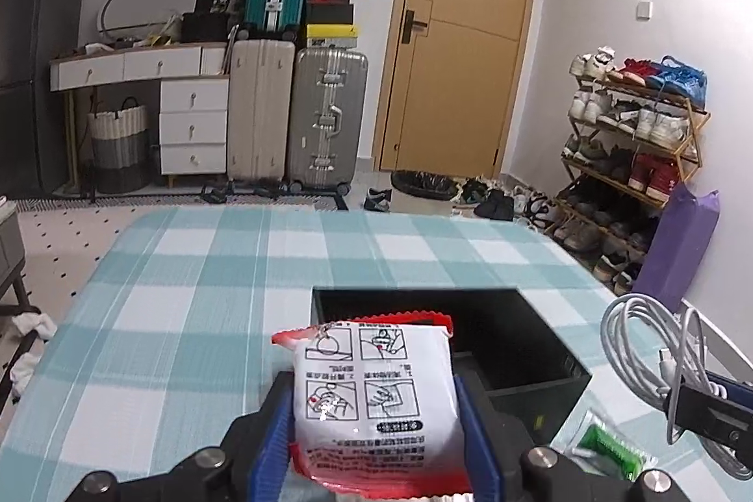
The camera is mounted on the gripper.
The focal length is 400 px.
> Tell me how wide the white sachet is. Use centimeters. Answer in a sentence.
A gripper closing on the white sachet needs an opening of about 4.4 centimetres.
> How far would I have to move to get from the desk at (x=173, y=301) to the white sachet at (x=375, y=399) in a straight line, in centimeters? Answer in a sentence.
A string stretched from the desk to the white sachet would measure 33.2 centimetres.
